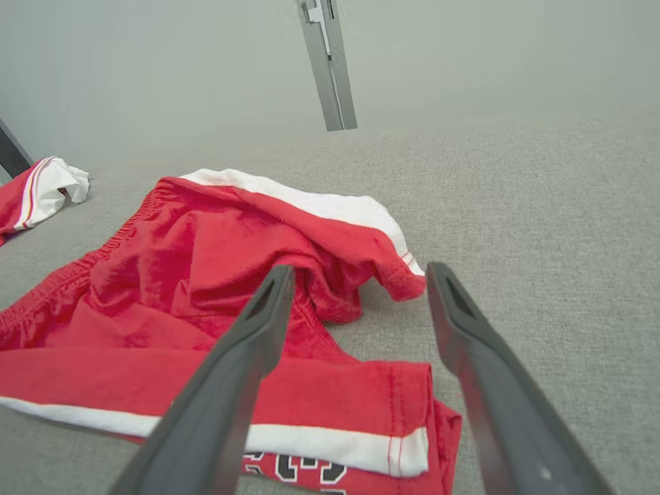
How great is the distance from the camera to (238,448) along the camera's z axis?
6.8 centimetres

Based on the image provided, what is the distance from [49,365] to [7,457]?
0.210ft

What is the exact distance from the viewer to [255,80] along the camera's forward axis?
77.2cm

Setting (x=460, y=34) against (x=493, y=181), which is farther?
(x=460, y=34)

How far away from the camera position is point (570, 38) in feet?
1.898

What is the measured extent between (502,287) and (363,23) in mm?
646

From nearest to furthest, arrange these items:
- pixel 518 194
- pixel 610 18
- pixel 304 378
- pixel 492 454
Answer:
1. pixel 492 454
2. pixel 304 378
3. pixel 518 194
4. pixel 610 18

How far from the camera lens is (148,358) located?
201 millimetres

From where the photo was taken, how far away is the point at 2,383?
214 mm

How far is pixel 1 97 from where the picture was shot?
0.955m

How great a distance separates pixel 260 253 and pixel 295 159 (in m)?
0.214

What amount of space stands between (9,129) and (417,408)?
140.2cm

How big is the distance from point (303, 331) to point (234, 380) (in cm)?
12.3

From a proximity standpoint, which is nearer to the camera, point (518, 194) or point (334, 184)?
point (518, 194)

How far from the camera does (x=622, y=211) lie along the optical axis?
222 millimetres

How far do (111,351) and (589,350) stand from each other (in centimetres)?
26.7

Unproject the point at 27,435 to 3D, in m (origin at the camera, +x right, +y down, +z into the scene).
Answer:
(-0.191, 0.119, 0.214)

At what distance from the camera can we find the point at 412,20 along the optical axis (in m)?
0.624

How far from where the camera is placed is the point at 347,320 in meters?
0.204

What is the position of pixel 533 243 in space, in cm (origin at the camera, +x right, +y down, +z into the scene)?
(13.6, -0.3, 21.8)

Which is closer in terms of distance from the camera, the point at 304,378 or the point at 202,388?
the point at 202,388

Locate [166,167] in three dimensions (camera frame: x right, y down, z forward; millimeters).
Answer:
(-222, -109, 470)

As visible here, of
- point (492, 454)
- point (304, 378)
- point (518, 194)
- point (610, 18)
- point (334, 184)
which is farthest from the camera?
point (610, 18)
